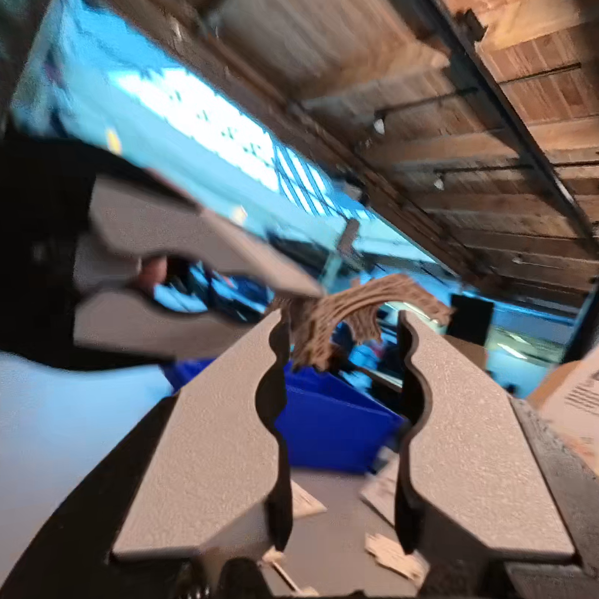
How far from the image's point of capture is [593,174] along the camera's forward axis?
4.04 meters

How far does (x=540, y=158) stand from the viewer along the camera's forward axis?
3.58 meters

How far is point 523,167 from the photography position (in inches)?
178.48

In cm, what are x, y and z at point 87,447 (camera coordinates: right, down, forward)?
(-18.5, 13.7, 36.8)

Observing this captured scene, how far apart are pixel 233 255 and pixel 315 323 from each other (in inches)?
1.73

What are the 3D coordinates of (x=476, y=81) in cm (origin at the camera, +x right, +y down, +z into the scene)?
(135.4, -158.4, 311.8)

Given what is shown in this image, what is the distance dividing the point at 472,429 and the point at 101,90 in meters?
6.34

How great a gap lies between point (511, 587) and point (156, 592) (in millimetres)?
51

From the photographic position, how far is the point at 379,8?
3.60 metres

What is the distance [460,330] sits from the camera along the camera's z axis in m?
2.06

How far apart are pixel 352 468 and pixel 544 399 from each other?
28.6 cm

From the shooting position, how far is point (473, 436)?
7.6cm

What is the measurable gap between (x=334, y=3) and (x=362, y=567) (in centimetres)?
443.5

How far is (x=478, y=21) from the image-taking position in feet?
9.62

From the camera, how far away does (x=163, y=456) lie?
0.08 metres

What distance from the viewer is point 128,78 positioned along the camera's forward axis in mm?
5479

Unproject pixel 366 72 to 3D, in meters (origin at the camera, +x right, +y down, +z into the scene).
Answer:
(0.696, -2.132, 4.180)
